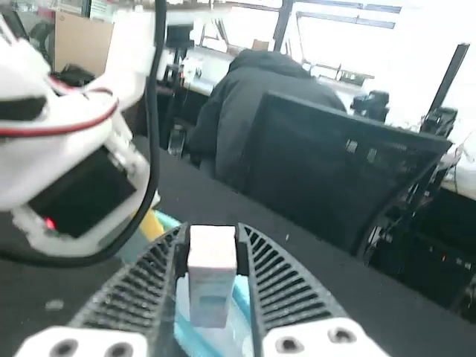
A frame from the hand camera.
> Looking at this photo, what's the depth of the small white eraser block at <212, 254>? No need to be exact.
0.12 m
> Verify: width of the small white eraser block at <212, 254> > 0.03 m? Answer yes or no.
no
